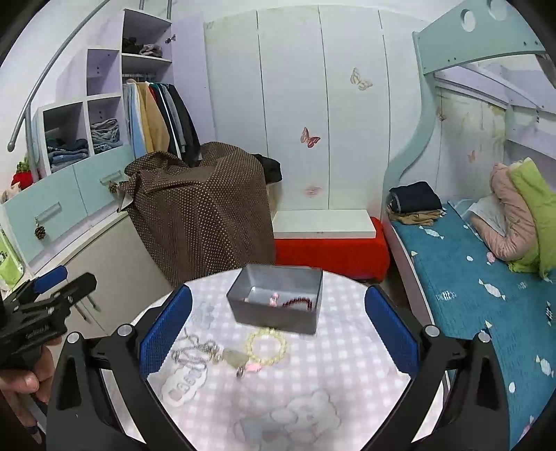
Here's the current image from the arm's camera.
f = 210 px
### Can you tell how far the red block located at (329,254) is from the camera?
Maybe 122.0 cm.

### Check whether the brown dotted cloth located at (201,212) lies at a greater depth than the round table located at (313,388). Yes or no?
Yes

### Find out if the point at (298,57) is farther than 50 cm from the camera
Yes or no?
Yes

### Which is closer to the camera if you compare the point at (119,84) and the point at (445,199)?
The point at (119,84) is nearer.

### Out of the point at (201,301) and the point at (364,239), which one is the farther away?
The point at (364,239) is the farther one.

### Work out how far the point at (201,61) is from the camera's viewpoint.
Looks like 104.2 cm.

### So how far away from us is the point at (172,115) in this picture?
Maybe 104.7 cm.

